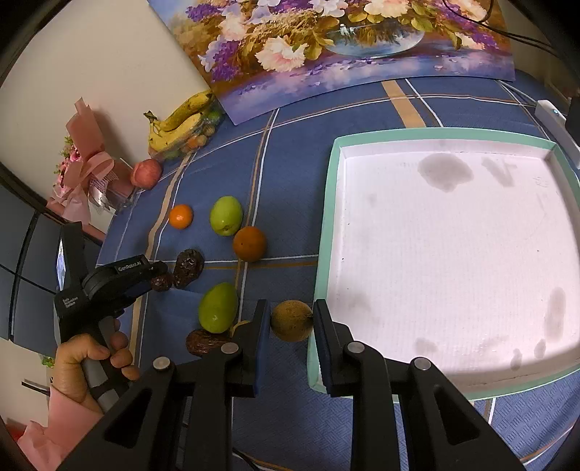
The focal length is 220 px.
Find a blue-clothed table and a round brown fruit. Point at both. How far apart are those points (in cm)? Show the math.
Blue-clothed table: at (290, 123), depth: about 30.5 cm
Round brown fruit: at (292, 321), depth: about 11.9 cm
Gap across the image: about 23.3 cm
Depth gap = 30.5 - 11.9 = 18.6 cm
Distance = sqrt(gap across the image^2 + depth gap^2) = sqrt(23.3^2 + 18.6^2) = 29.8 cm
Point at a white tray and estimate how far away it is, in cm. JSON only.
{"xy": [323, 254], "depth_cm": 17.0}
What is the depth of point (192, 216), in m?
0.314
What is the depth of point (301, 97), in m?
0.324
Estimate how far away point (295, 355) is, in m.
0.175
